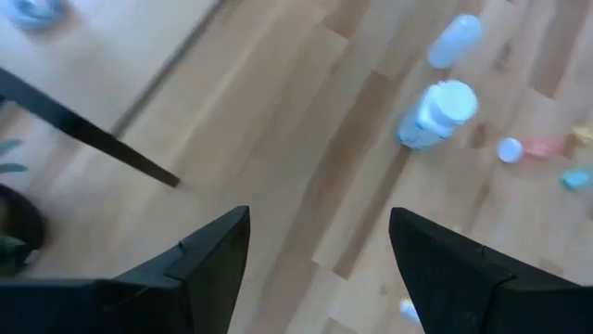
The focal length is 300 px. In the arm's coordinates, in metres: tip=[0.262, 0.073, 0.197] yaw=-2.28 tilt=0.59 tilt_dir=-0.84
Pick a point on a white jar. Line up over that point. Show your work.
White jar: at (446, 108)
Where the gripper would land: (291, 234)
Offset right in the image ≈ 0.135 m
Offset up in the image ≈ 0.109 m
Image right, in the arm's axes = (cos(yaw), sin(yaw)) = (cos(-2.28), sin(-2.28)) = (-0.651, -0.759)
Image up, in the arm's axes = (-sin(yaw), cos(yaw)) = (0.759, -0.651)
Move = offset right × image right + offset up × image up = 0.135 × (-0.651, -0.759) + 0.109 × (0.759, -0.651) = (-0.005, -0.173) m
New position = tip + move = (0.262, 0.073) + (-0.005, -0.173) = (0.257, -0.100) m
Distance to move = √((-0.005)² + (-0.173)²) = 0.173 m
Lined up to begin with (within 0.02 m)? 0.173 ≥ 0.02, so no
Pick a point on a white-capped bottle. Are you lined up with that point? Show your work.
White-capped bottle: at (460, 36)
Where the gripper would land: (291, 234)
Offset right in the image ≈ 0.179 m
Offset up in the image ≈ 0.208 m
Image right, in the arm's axes = (cos(yaw), sin(yaw)) = (cos(-2.28), sin(-2.28)) = (-0.651, -0.759)
Image up, in the arm's axes = (-sin(yaw), cos(yaw)) = (0.759, -0.651)
Move = offset right × image right + offset up × image up = 0.179 × (-0.651, -0.759) + 0.208 × (0.759, -0.651) = (0.041, -0.271) m
New position = tip + move = (0.262, 0.073) + (0.041, -0.271) = (0.303, -0.198) m
Distance to move = √(0.041² + (-0.271)²) = 0.274 m
Lined up (within 0.02 m)? 0.274 ≥ 0.02, so no
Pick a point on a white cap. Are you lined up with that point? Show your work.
White cap: at (510, 145)
Where the gripper would land: (291, 234)
Offset right in the image ≈ 0.250 m
Offset up in the image ≈ 0.099 m
Image right, in the arm's axes = (cos(yaw), sin(yaw)) = (cos(-2.28), sin(-2.28)) = (-0.651, -0.759)
Image up, in the arm's axes = (-sin(yaw), cos(yaw)) = (0.759, -0.651)
Move = offset right × image right + offset up × image up = 0.250 × (-0.651, -0.759) + 0.099 × (0.759, -0.651) = (-0.088, -0.254) m
New position = tip + move = (0.262, 0.073) + (-0.088, -0.254) = (0.174, -0.181) m
Distance to move = √((-0.088)² + (-0.254)²) = 0.269 m
Lined up (within 0.02 m)? 0.269 ≥ 0.02, so no
